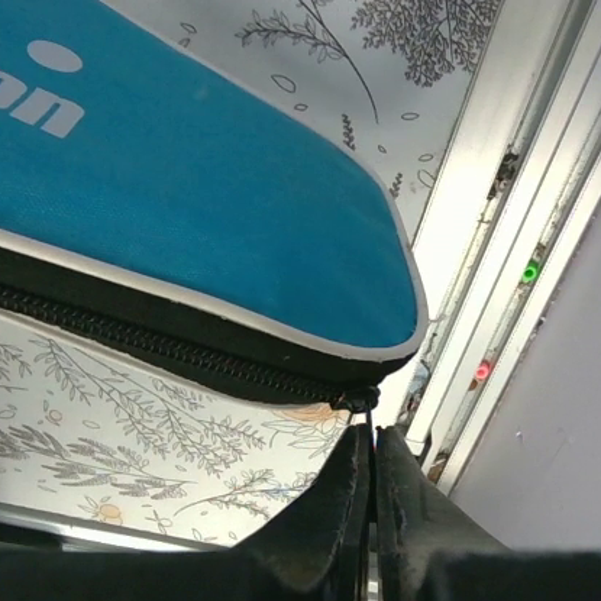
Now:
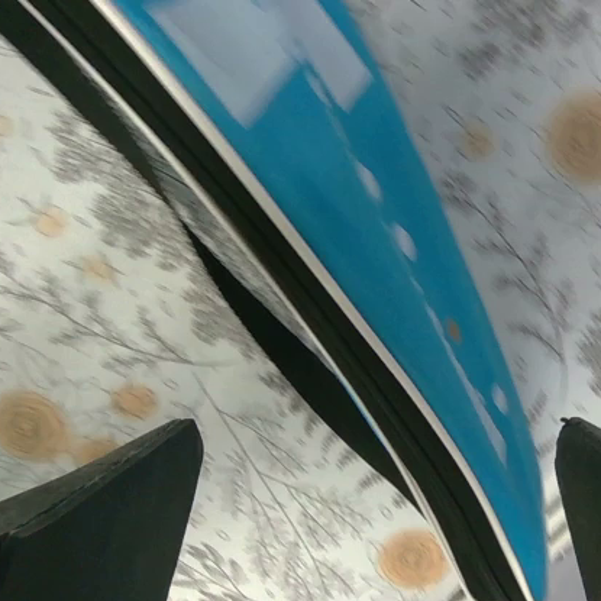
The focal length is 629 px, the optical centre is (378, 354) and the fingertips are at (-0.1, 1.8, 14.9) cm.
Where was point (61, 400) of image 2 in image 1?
out of view
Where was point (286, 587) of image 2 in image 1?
[190, 457]
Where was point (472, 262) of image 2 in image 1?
out of view
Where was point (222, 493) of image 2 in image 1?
[57, 382]
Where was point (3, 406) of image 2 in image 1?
out of view
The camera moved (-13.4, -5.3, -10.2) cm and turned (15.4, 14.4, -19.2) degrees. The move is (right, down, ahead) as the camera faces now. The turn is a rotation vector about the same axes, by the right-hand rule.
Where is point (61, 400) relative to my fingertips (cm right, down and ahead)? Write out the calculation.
In image 1: out of view, so can't triangulate
Estimated depth ≈ 31.0 cm
Right of the camera ≈ -15.8 cm
Down from the camera ≈ 2.3 cm
Offset = (right, down, depth) − fingertips = (-15.8, 2.3, 31.0) − (-0.1, 1.8, 14.9) = (-15.7, 0.5, 16.1) cm
Is that point where the fingertips would close? no
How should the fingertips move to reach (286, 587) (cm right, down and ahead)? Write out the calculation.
In image 1: (190, 457)
Lens distortion: small
With the camera's turn undone = (190, 457) rotated by (-15.4, -14.4, 19.2) degrees = (-83, 552)
Shift in x = -83 − 286 = -369 px
Pixels from centre = -83 − 378 = -461 px
Depth = (focal length × move right − pixels from centre × move ahead) / shift = (629 × (-13.4) − (-461) × (-10.2)) / (-369) = (-8428.6 − 4702.2) / (-369) = -13130.8 / (-369) = 35.6 cm
Right of the camera = (x − centre x) × depth / focal length = (286 − 378) × 35.6 / 629 = -5.2 cm
Down from the camera = (y − centre y) × depth / focal length = (587 − 354) × 35.6 / 629 = 13.2 cm
Offset = (right, down, depth) − fingertips = (-5.2, 13.2, 35.6) − (-0.1, 1.8, 14.9) = (-5.1, 11.4, 20.7) cm
Is that point where the fingertips would close? no
